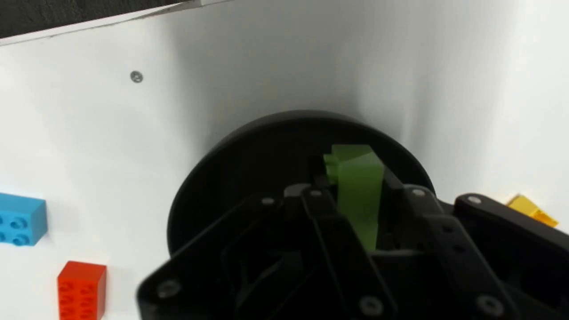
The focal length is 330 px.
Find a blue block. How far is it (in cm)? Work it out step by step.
Position in the image: (22, 210)
Endpoints: (23, 197), (23, 245)
Apparent size = 245 − 197 = 48 px
True size ≈ 3.6 cm
Distance from the camera = focal length × true size ÷ apparent size = 330 × 3.6 ÷ 48 = 24.8 cm
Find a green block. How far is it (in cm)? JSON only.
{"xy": [354, 166], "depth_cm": 14.2}
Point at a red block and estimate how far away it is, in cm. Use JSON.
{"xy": [82, 279], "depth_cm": 27.2}
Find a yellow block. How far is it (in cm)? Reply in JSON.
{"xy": [520, 203], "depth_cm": 28.4}
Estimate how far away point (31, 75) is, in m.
0.217
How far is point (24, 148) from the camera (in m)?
0.238
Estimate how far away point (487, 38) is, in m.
0.227
